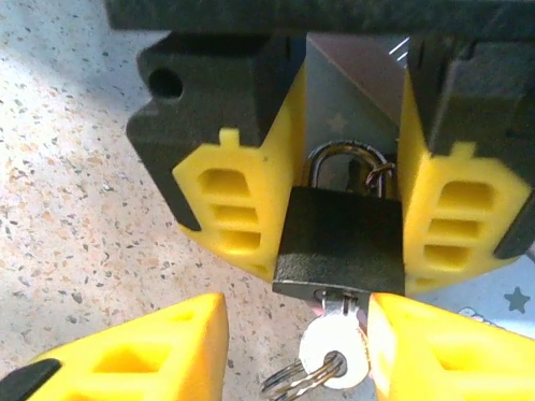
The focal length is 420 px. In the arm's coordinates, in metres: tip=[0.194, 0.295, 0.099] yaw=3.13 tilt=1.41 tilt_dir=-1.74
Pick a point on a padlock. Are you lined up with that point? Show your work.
Padlock: at (338, 241)
Going straight down, the gripper lands at: (297, 315)
Gap right in the picture ≈ 0.003 m
Gap up in the picture ≈ 0.015 m
Picture right, in the arm's axes = (cos(yaw), sin(yaw)) = (cos(3.13), sin(3.13)) = (-1.000, 0.012)
Picture up, in the arm's axes = (-sin(yaw), cos(yaw)) = (-0.012, -1.000)
Move = gap right × picture right + gap up × picture up = 0.003 × (-1.000, 0.012) + 0.015 × (-0.012, -1.000) = (-0.003, -0.015) m
Target = tip + move = (0.194, 0.295) + (-0.003, -0.015) = (0.191, 0.280) m
Length of the move = √((-0.003)² + (-0.015)²) = 0.015 m
Lined up (within 0.02 m)? 0.015 < 0.02, so yes
